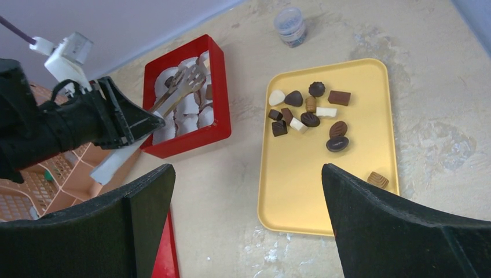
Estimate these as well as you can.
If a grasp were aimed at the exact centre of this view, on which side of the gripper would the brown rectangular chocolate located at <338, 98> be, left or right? right
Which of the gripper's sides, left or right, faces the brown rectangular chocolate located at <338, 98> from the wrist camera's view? right
